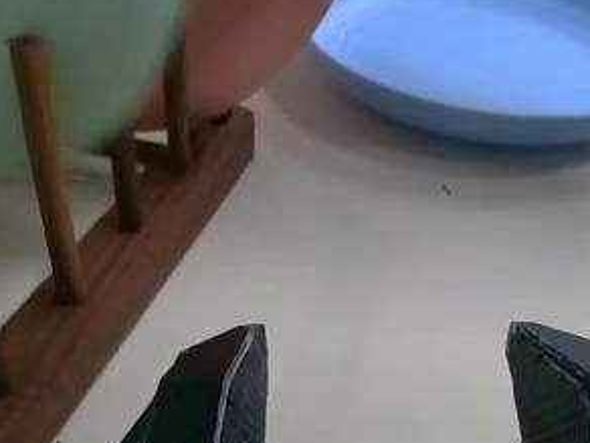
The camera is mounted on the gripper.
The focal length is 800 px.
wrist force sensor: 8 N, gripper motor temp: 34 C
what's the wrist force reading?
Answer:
The wrist force sensor reads 8 N.
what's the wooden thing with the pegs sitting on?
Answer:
It's sitting on a pale, off-white surface.
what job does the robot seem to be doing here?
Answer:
Loading or unloading a dish rack
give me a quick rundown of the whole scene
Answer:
A wooden rack with upright pegs stands on the left, with a pale green item and a pinkish one by its pegs. A shallow blue dish is at the upper right on a pale surface. Two dark gripper fingers show at the bottom, with nothing between them.
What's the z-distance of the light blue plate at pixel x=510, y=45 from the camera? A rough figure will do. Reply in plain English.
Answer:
Approximately 45 cm.
